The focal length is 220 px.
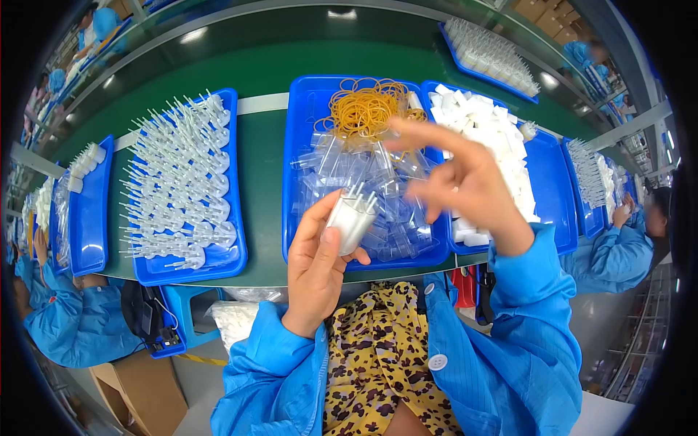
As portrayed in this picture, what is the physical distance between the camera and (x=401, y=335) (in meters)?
0.220

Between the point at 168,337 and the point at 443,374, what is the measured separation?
2.840ft

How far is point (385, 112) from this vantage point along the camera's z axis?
13.05 inches

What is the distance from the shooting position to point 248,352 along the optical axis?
244 mm

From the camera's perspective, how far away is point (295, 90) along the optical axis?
1.080 ft

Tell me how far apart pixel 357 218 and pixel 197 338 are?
874mm

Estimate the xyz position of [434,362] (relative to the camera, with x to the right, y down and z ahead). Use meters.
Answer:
(0.085, 0.139, 0.175)

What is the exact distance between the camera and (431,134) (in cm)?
14.9

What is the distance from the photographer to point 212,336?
763 millimetres

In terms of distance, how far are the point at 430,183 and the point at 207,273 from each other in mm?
331

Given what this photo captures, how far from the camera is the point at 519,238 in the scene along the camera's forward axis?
0.566 ft

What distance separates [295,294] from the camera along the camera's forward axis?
8.35 inches

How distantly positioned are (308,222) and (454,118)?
0.324 m

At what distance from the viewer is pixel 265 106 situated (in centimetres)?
34.7

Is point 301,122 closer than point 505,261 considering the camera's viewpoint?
No

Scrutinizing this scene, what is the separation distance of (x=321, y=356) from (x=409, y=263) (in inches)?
7.34

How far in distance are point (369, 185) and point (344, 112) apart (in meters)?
0.133

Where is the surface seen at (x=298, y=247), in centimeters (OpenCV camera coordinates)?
(-4.9, 2.6, 22.0)

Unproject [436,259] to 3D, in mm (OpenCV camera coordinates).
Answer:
(139, 60, 323)
